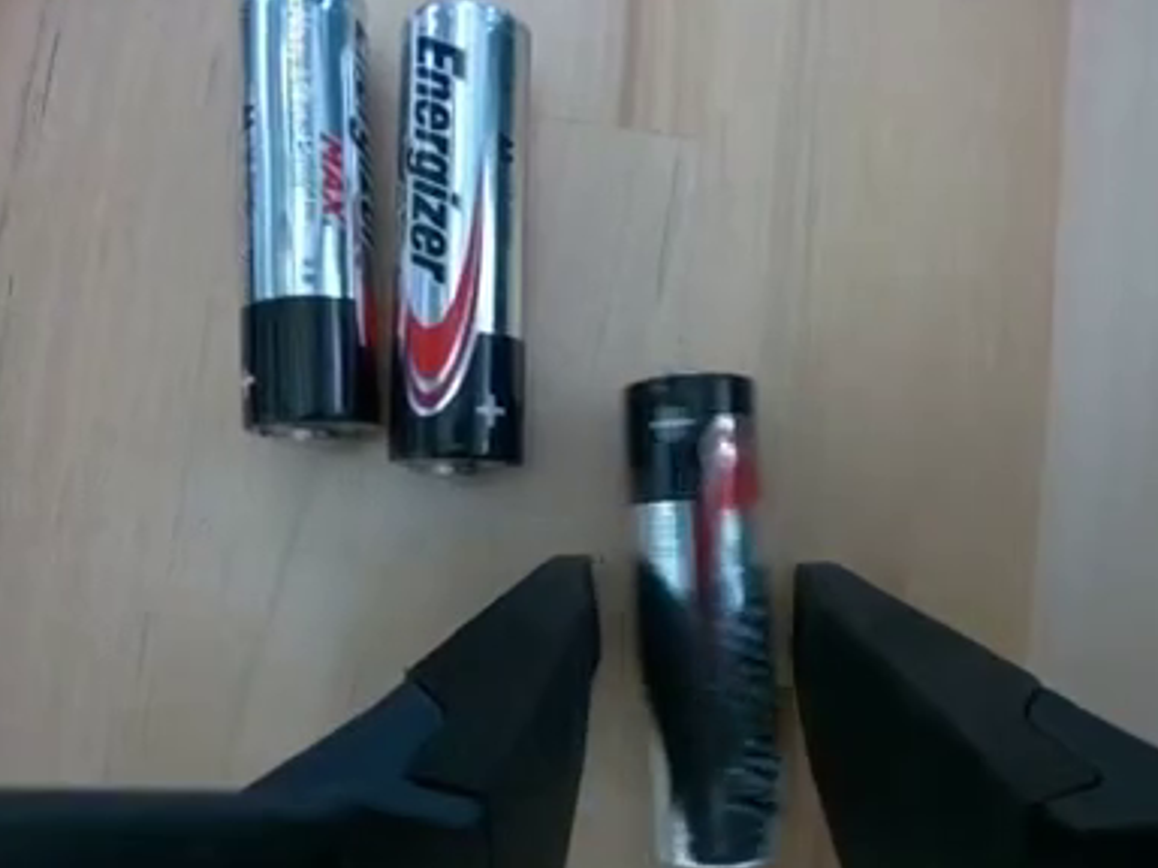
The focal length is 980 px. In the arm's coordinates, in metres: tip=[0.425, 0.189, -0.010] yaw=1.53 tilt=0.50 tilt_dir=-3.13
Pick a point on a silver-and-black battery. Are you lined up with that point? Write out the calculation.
Silver-and-black battery: pixel (692, 411)
Going straight down, the gripper lands at: (699, 610)
Offset right in the image ≈ -0.002 m
Offset up in the image ≈ 0.018 m
Image right, in the arm's axes = (cos(yaw), sin(yaw)) = (cos(1.53), sin(1.53)) = (0.041, 0.999)
Image up, in the arm's axes = (-sin(yaw), cos(yaw)) = (-0.999, 0.041)
Move = offset right × image right + offset up × image up = -0.002 × (0.041, 0.999) + 0.018 × (-0.999, 0.041) = (-0.018, -0.001) m
Target = tip + move = (0.425, 0.189) + (-0.018, -0.001) = (0.407, 0.188) m
Length of the move = √((-0.018)² + (-0.001)²) = 0.018 m
Lined up (within 0.02 m)? 0.018 < 0.02, so yes
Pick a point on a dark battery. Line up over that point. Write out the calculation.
Dark battery: pixel (468, 49)
Going straight down, the gripper lands at: (699, 610)
Offset right in the image ≈ -0.021 m
Offset up in the image ≈ 0.050 m
Image right, in the arm's axes = (cos(yaw), sin(yaw)) = (cos(1.53), sin(1.53)) = (0.041, 0.999)
Image up, in the arm's axes = (-sin(yaw), cos(yaw)) = (-0.999, 0.041)
Move = offset right × image right + offset up × image up = -0.021 × (0.041, 0.999) + 0.050 × (-0.999, 0.041) = (-0.051, -0.019) m
Target = tip + move = (0.425, 0.189) + (-0.051, -0.019) = (0.374, 0.170) m
Length of the move = √((-0.051)² + (-0.019)²) = 0.054 m
Lined up already (within 0.02 m)? 0.054 ≥ 0.02, so no
